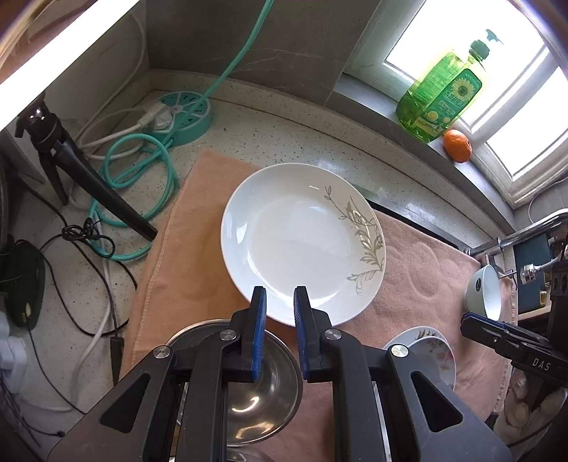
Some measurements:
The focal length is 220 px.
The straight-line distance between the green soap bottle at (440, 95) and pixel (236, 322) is 0.402 m.
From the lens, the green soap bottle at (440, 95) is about 0.221 m away.
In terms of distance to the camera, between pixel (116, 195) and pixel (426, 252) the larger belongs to pixel (426, 252).
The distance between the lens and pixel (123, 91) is 0.242 m.
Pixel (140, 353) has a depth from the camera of 0.155 m.
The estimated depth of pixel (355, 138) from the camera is 0.359 m.
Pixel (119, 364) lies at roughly 0.153 m from the camera.
